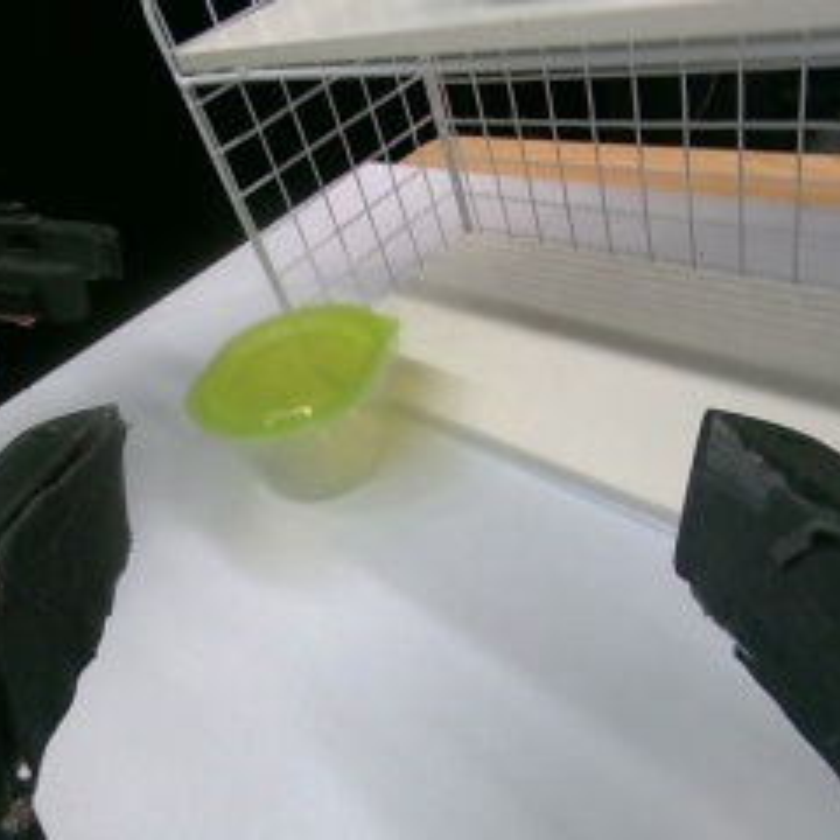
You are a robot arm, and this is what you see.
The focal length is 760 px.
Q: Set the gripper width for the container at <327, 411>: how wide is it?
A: 10.0cm
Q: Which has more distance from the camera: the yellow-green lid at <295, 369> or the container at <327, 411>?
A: The yellow-green lid
